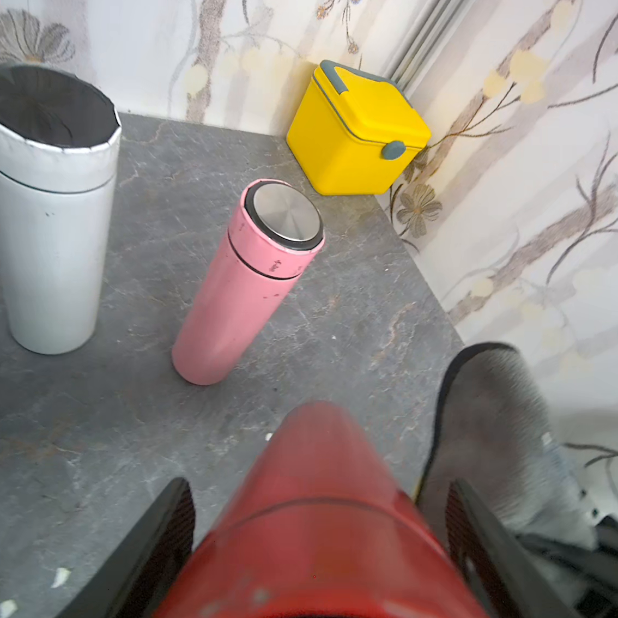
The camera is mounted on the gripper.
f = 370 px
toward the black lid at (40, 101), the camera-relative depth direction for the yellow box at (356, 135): closer
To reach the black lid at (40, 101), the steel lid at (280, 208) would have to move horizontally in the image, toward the left.
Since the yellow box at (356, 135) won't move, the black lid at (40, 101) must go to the right in the image to meet it.
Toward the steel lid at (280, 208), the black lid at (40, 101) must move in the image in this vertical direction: down.
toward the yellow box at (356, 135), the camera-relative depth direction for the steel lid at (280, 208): farther
